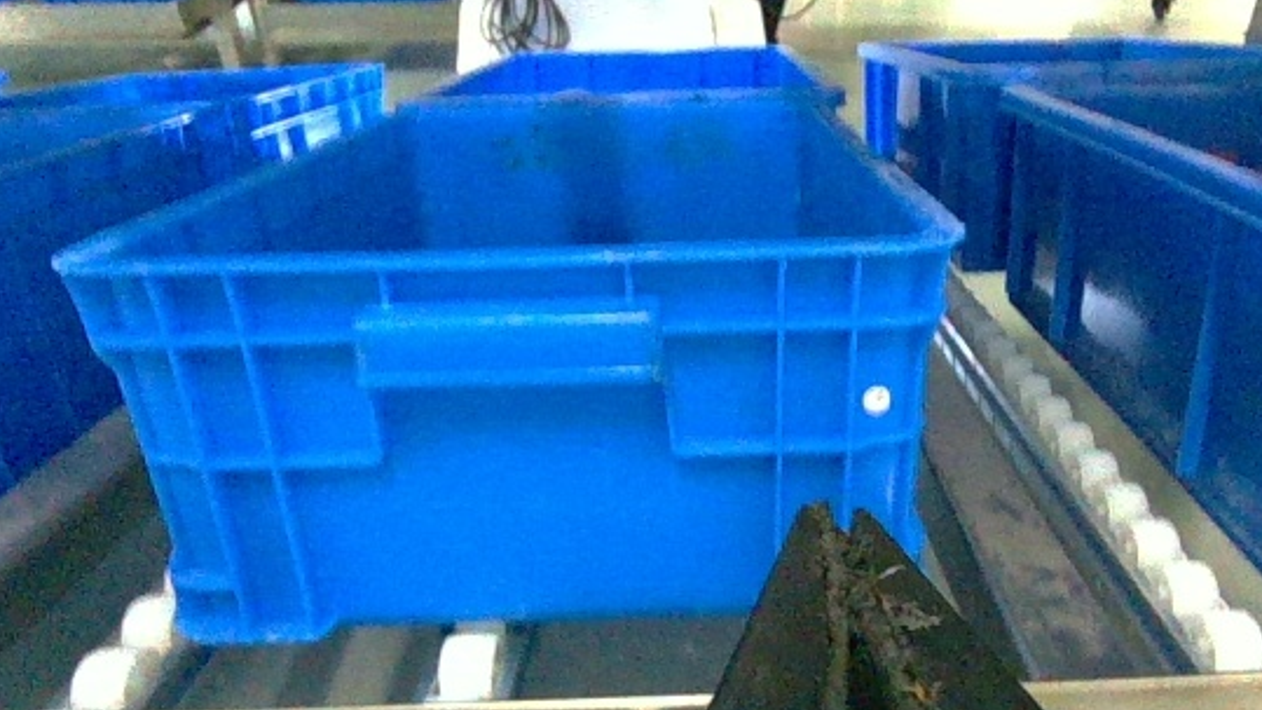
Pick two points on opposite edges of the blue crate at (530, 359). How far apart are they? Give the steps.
Physical size ~ 29.0 cm
Endpoints: (123, 386), (929, 334)
Size in pixels = sqrt((929 - 123)**2 + (386 - 334)**2) = 808 px
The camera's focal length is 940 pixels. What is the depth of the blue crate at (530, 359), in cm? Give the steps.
Distance from the camera = focal length * physical size / size in pixels = 940 * 29.0 / 808 = 33.7 cm
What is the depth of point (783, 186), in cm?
72.6
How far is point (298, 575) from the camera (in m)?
0.35
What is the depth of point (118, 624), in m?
0.44
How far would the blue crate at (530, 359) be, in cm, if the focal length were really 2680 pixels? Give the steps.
Distance from the camera = focal length * physical size / size in pixels = 2680 * 29.0 / 808 = 96.2 cm
